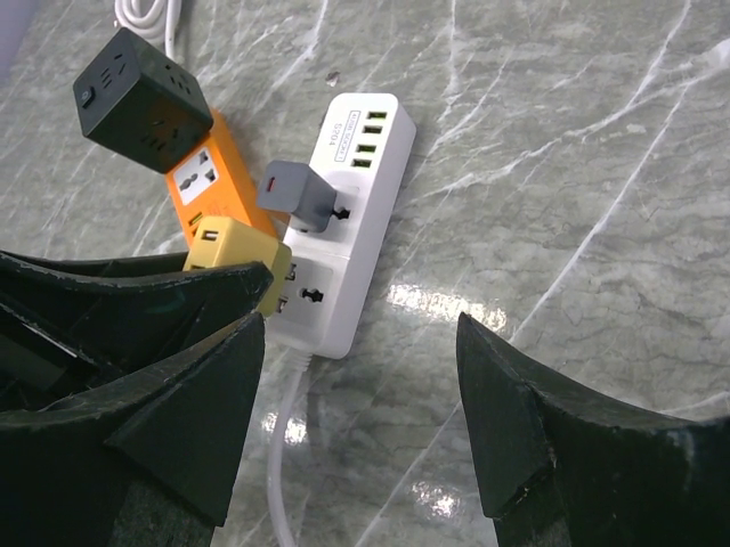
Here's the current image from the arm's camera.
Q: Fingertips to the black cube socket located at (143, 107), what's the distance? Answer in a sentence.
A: The separation between the fingertips and the black cube socket located at (143, 107) measures 9.0 inches.
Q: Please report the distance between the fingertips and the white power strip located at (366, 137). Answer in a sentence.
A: The gap between the jaw tips and the white power strip located at (366, 137) is about 5.9 inches.
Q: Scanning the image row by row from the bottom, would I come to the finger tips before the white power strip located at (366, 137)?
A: Yes.
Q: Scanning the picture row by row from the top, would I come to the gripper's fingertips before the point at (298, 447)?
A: Yes.
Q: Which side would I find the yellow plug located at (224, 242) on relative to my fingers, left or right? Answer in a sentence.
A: Compared with the jaws, the yellow plug located at (224, 242) is off to the left.
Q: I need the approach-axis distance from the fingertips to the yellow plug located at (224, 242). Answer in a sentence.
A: Only counting the approach direction, the yellow plug located at (224, 242) is forward of the fingertip plane by 2.4 inches.
